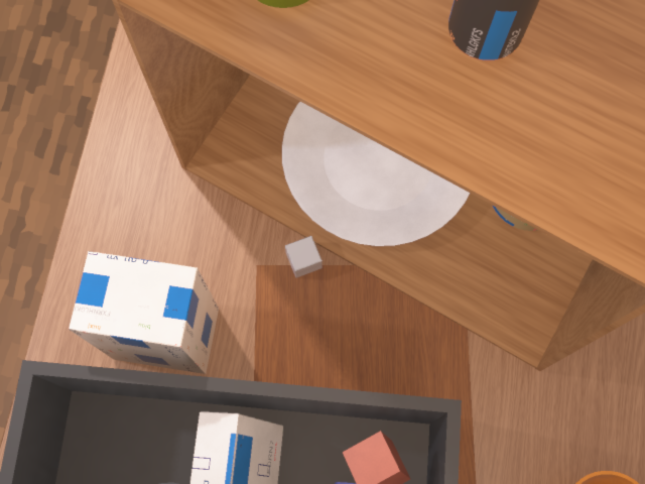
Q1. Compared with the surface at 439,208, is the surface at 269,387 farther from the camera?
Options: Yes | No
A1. No

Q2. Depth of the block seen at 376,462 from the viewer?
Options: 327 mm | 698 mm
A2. 698 mm

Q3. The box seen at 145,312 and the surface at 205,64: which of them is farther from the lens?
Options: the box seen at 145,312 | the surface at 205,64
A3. the surface at 205,64

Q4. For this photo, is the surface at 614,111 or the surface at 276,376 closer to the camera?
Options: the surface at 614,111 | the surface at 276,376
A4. the surface at 614,111

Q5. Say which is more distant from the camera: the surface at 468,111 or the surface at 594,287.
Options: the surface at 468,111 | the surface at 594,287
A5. the surface at 594,287

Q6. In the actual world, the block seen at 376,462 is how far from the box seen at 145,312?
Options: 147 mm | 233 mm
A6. 233 mm

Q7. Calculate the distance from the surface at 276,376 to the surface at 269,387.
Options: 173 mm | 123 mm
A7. 123 mm

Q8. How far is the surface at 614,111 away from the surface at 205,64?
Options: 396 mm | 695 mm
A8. 396 mm

